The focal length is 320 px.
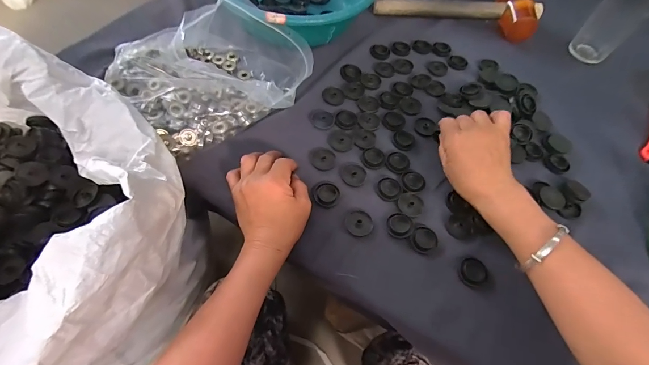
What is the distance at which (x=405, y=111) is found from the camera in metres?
0.490

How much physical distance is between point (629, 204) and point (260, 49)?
0.578 m

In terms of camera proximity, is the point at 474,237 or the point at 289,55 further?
the point at 289,55

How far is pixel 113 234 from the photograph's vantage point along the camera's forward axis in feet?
0.856

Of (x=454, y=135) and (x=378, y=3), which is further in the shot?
(x=378, y=3)

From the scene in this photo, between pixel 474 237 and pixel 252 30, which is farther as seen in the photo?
pixel 252 30

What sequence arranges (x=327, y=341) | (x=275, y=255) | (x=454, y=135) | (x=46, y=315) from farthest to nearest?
(x=327, y=341) → (x=454, y=135) → (x=275, y=255) → (x=46, y=315)

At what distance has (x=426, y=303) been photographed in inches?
13.91

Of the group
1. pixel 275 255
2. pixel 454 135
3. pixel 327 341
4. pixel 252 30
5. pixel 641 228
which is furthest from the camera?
pixel 327 341

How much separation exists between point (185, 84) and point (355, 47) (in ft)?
0.928

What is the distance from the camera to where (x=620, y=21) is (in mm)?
532

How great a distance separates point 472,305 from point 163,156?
38.1 centimetres

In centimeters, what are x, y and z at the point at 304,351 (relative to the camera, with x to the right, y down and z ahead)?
(-4.5, 39.0, 73.9)

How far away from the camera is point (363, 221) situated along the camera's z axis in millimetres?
391

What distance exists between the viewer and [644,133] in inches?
19.70

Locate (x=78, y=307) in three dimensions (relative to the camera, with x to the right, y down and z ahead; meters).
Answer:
(-0.190, 0.097, 0.248)

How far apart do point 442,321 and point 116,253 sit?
1.054 ft

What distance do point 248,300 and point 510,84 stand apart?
50.6 cm

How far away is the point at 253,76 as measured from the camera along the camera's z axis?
1.664ft

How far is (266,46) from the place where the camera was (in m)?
0.522

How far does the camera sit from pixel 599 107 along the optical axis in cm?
52.4

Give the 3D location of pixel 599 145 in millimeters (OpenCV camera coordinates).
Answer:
(410, -55, 478)

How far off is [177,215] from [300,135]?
0.196 metres
